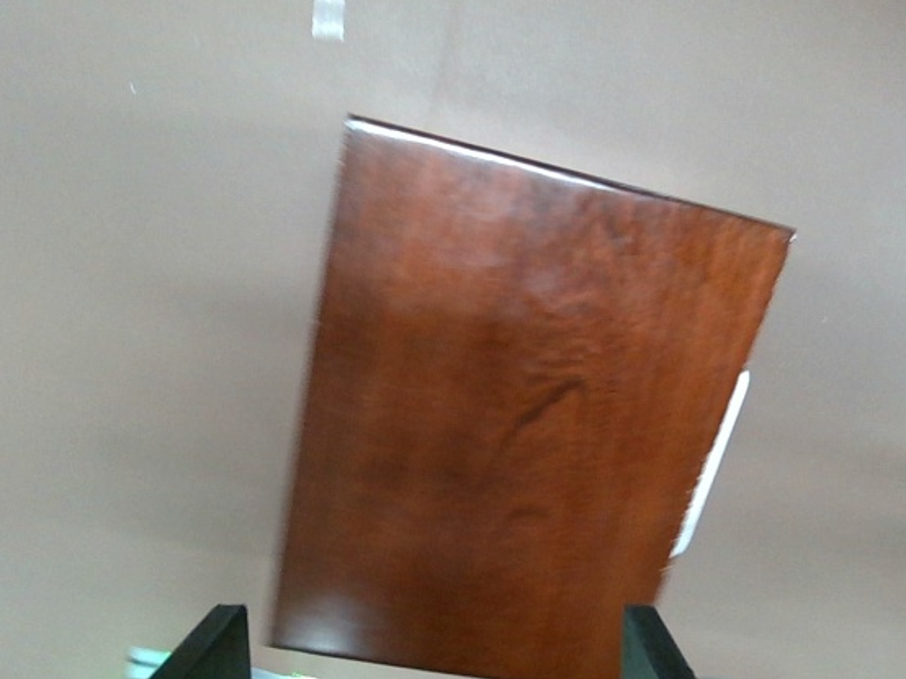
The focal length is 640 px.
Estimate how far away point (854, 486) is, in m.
0.654
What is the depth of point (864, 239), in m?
0.573
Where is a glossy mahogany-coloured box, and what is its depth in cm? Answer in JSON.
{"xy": [533, 337], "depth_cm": 36.9}
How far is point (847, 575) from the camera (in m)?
0.689
